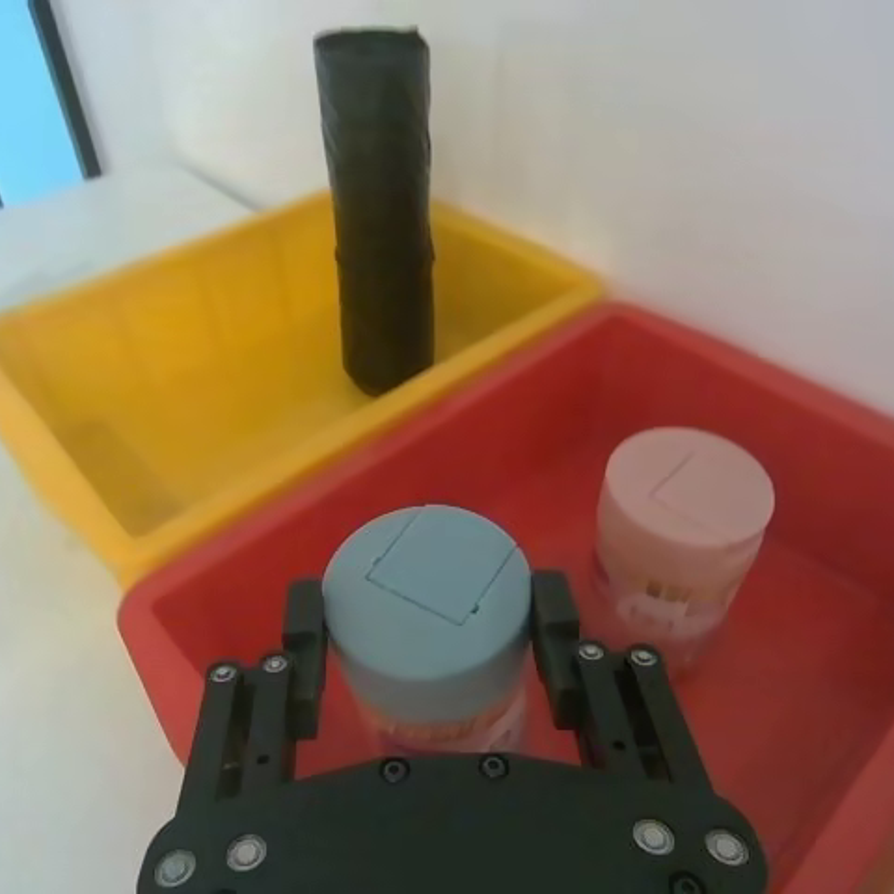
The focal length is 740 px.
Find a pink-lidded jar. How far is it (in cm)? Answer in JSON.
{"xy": [688, 494], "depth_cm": 21.7}
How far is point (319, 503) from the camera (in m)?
0.241
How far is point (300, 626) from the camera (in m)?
0.157
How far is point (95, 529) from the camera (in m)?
0.235
